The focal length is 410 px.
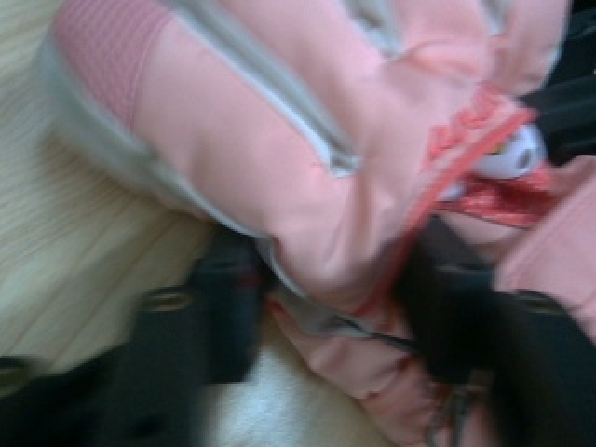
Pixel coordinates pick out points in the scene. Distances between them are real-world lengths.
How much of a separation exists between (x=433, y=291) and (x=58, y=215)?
0.09 metres

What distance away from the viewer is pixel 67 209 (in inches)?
3.93

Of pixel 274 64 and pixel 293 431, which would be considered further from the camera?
pixel 293 431

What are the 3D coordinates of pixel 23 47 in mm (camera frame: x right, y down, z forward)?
(-74, -47, 107)

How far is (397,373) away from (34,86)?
0.385 feet

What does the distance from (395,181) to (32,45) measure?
4.08 inches

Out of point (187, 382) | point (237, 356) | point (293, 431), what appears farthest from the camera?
point (293, 431)

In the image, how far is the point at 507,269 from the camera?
0.08m

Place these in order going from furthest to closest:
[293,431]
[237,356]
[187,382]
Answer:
1. [293,431]
2. [237,356]
3. [187,382]

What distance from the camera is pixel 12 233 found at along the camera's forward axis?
9.2 cm

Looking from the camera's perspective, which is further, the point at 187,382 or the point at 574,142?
the point at 574,142

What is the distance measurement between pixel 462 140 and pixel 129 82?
0.218ft

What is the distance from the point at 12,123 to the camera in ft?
0.33

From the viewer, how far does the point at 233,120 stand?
7.9 cm

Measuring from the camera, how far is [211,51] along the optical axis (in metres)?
0.08

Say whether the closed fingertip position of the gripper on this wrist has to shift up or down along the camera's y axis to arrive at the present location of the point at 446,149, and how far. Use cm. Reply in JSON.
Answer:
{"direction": "up", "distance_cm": 2.2}

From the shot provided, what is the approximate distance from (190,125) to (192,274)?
0.03 m

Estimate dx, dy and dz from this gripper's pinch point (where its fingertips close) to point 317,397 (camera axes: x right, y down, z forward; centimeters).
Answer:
(-0.2, 4.3, 0.3)

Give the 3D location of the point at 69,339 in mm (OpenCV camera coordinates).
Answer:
(-52, 27, 91)

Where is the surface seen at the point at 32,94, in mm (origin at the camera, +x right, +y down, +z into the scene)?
(-70, -34, 104)

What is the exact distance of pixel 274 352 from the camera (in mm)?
113

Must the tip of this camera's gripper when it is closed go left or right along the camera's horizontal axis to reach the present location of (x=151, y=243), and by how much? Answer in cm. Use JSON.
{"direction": "left", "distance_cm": 4.6}

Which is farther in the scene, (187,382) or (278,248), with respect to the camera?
(278,248)

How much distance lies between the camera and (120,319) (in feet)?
0.32

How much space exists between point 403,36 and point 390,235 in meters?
0.04

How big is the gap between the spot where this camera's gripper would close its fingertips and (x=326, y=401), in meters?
0.04

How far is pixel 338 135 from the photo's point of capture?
8.4 centimetres
